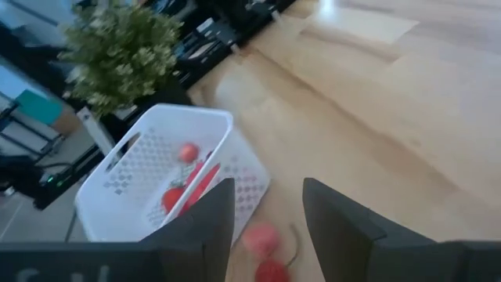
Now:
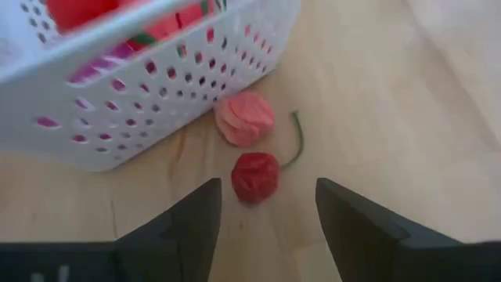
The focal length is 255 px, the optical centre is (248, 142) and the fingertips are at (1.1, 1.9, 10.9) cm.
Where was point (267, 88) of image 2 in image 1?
[270, 200]
